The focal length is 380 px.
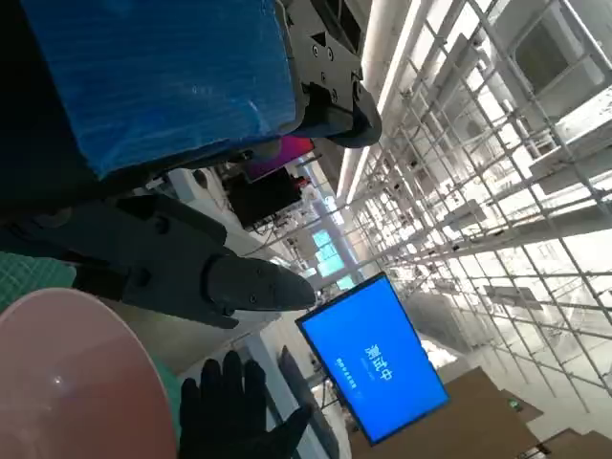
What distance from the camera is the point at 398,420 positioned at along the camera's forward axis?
1.247 m

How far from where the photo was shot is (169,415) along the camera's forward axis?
34.4cm

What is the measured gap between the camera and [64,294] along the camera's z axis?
267 mm

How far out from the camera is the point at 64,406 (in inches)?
12.16

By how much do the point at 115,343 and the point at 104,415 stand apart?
0.063 m

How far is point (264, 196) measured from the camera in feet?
5.724

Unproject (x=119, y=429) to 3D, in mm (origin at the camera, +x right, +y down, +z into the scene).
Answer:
(-163, 174, 326)

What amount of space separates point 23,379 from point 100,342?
5.7 centimetres

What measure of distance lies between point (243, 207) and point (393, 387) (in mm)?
986

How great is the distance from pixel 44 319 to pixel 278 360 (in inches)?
36.62

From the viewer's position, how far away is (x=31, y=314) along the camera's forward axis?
0.247 m

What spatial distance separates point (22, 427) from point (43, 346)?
6.1cm

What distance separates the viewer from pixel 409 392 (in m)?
1.246

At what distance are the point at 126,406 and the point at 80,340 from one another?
77 millimetres

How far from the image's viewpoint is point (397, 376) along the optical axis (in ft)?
4.048

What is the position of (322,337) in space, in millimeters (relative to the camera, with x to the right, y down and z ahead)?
(57, 331, 1181)

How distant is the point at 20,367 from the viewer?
270mm

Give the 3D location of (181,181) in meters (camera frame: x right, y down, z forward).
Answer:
(-0.389, -0.160, 1.181)
